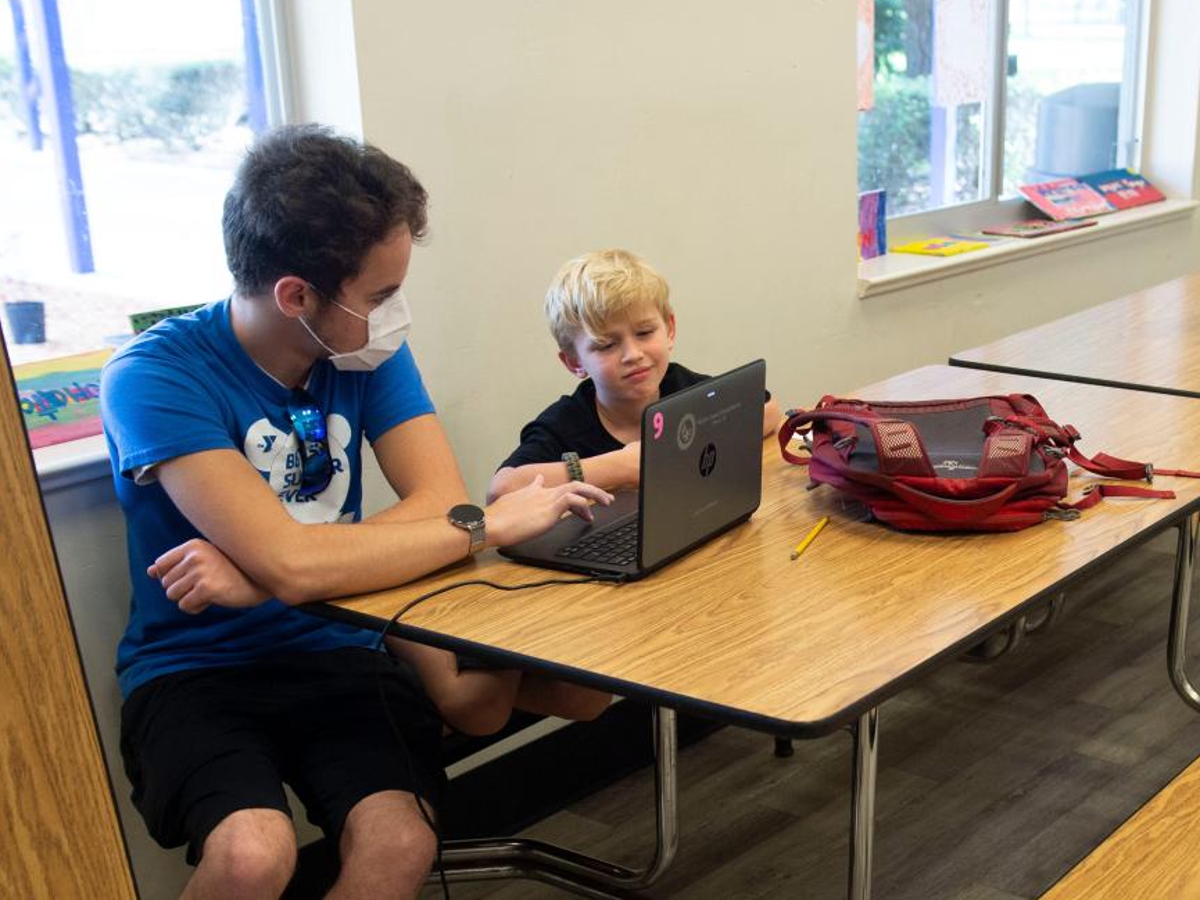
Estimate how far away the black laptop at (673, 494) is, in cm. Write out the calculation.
Endpoints: (500, 552), (767, 405)
Physical span ~ 38.0 cm
Span in pixels = sqrt((767 - 500)**2 + (552 - 405)**2) = 305 px
Focal length ~ 1720 px
Distance = focal length * physical span / span in pixels = 1720 * 38.0 / 305 = 214.3 cm
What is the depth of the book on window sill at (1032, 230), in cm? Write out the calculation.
Endpoints: (981, 233), (1098, 224)
Physical span ~ 30.0 cm
Span in pixels = sqrt((1098 - 981)**2 + (233 - 224)**2) = 117 px
Distance = focal length * physical span / span in pixels = 1720 * 30.0 / 117 = 441.0 cm
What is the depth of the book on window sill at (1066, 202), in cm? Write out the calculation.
Endpoints: (1018, 190), (1114, 208)
Physical span ~ 25.9 cm
Span in pixels = sqrt((1114 - 1018)**2 + (208 - 190)**2) = 98 px
Distance = focal length * physical span / span in pixels = 1720 * 25.9 / 98 = 454.6 cm
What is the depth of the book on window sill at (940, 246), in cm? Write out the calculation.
Endpoints: (890, 249), (991, 245)
Physical span ~ 24.1 cm
Span in pixels = sqrt((991 - 890)**2 + (249 - 245)**2) = 101 px
Distance = focal length * physical span / span in pixels = 1720 * 24.1 / 101 = 410.4 cm
